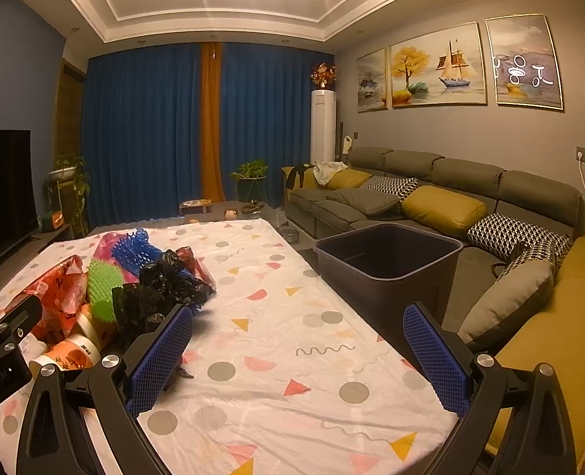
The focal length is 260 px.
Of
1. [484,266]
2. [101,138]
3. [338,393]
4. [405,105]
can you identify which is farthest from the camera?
[101,138]

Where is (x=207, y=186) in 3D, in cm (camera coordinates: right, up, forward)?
(-110.4, 66.5, 318.8)

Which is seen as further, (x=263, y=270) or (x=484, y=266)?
(x=484, y=266)

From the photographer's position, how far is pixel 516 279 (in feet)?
1.404

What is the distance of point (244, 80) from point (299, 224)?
2113 millimetres

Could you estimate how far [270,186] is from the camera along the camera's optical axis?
11.519 feet

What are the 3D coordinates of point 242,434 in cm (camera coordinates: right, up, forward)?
(-4.6, -17.7, 17.8)

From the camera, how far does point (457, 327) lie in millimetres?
634

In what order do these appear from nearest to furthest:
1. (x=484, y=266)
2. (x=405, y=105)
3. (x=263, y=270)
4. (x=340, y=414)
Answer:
(x=340, y=414) < (x=263, y=270) < (x=484, y=266) < (x=405, y=105)

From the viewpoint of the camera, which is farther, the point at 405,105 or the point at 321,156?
the point at 321,156

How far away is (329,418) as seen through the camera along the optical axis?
7.63 inches

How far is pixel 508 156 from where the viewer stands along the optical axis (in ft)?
4.271

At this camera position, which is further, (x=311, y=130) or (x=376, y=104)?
(x=311, y=130)

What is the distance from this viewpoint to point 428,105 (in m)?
1.934

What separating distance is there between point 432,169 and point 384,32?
186.4cm

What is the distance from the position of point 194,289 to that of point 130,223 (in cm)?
328.1

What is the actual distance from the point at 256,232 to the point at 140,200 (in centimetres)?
295.9

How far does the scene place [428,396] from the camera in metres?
0.203

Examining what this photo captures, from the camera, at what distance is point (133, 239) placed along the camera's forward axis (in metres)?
0.352

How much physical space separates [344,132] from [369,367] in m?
3.573

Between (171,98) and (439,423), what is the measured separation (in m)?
3.619

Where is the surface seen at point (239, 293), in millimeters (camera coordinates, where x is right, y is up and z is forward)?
(-85, -90, 406)

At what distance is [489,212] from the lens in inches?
53.67
